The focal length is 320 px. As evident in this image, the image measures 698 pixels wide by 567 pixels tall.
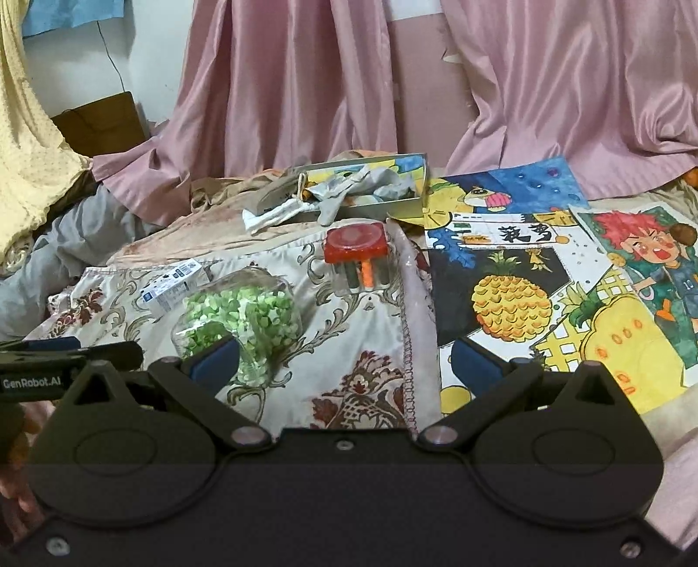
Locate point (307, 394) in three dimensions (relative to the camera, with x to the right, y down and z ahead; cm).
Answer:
(-4.2, 9.4, 27.9)

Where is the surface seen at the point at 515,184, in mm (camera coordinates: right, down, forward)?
(302, -195, 537)

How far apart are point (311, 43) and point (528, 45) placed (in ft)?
1.79

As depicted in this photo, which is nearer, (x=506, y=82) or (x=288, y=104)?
(x=506, y=82)

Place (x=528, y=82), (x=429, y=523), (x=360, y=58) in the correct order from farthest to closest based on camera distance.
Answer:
(x=360, y=58) > (x=528, y=82) > (x=429, y=523)

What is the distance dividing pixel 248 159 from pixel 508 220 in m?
0.80

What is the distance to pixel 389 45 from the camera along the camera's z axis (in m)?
0.67

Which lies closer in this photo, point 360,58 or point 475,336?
point 475,336

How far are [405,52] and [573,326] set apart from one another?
2.554ft

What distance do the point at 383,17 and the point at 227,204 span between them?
25.48 inches

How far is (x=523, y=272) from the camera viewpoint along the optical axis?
32.6cm

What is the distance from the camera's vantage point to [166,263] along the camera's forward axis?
52.6cm

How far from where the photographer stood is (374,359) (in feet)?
0.96

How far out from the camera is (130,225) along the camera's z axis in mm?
771

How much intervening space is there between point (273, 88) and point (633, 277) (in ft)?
3.27

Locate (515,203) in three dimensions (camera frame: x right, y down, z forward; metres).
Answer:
(0.272, -0.144, 0.491)

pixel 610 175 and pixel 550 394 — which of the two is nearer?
pixel 550 394

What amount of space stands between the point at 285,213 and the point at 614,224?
0.59 meters

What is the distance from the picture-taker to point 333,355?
0.31 meters

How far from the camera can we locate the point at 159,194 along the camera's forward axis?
0.78 m

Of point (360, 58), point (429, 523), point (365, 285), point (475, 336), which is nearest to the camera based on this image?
point (429, 523)

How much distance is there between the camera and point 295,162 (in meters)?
0.89

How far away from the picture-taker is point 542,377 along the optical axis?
0.08 metres
